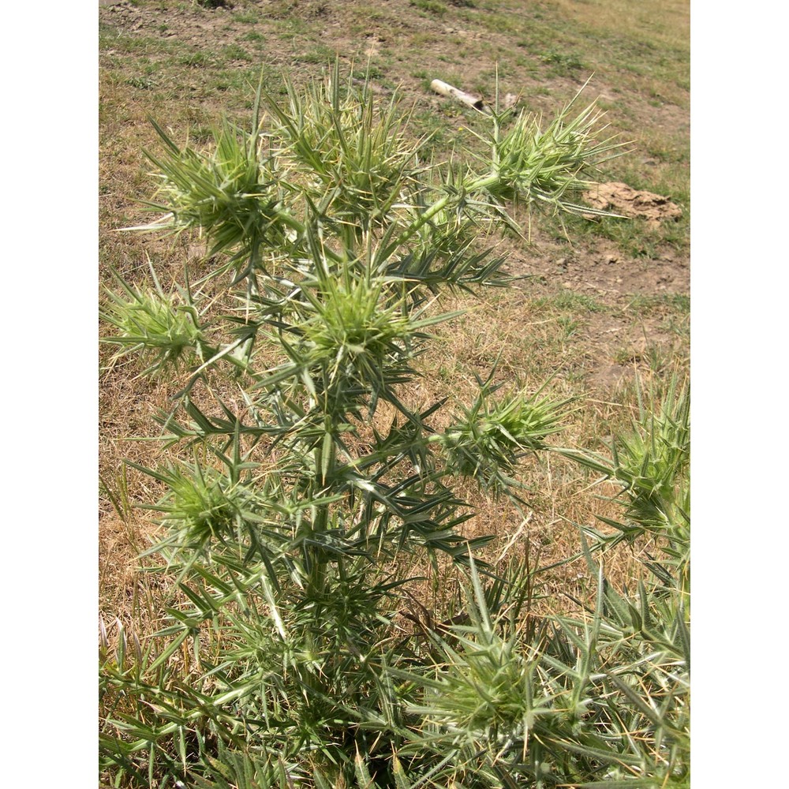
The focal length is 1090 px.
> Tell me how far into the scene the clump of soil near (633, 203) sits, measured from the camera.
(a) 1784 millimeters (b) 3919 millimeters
b
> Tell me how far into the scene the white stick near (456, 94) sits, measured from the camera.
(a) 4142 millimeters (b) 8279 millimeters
a
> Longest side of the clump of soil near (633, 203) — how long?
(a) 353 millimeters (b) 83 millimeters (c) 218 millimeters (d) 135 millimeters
a
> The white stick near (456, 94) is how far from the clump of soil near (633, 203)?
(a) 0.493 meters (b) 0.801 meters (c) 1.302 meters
b
